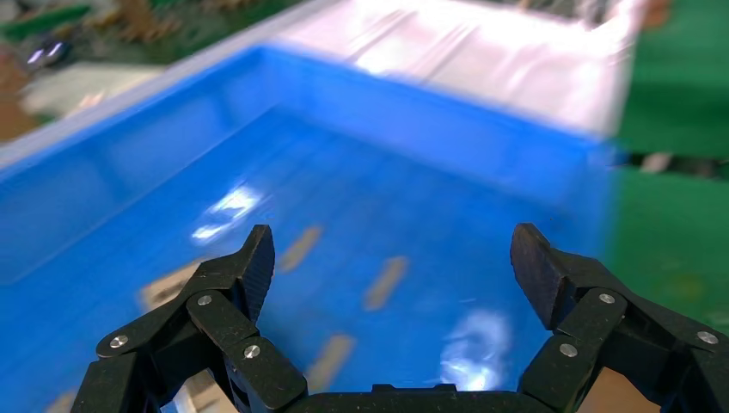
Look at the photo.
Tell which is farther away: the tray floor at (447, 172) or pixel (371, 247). That's the tray floor at (447, 172).
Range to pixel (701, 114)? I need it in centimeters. Close to 102.0 cm.
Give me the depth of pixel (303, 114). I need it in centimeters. About 40.0 cm from the camera.
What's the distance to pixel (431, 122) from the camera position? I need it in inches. Maybe 13.2 in.
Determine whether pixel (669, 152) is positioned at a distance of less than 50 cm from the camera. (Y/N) N
